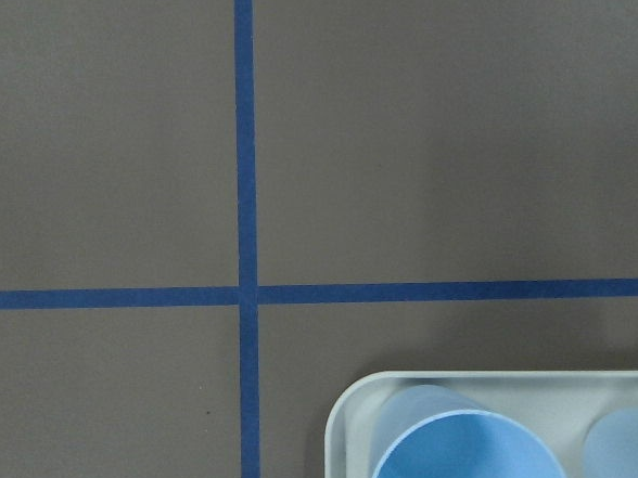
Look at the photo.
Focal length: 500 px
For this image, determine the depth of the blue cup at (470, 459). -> Depth: 25.6 centimeters.
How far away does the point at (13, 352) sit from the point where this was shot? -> Looks like 27.1 centimeters.
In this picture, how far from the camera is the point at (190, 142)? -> Maybe 27.7 centimeters.
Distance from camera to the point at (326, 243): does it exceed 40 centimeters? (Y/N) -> N
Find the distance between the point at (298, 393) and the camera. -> 26.9 centimeters or so.
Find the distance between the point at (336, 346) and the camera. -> Estimated at 27.0 centimeters.
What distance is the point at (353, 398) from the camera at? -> That's 26.2 centimeters.
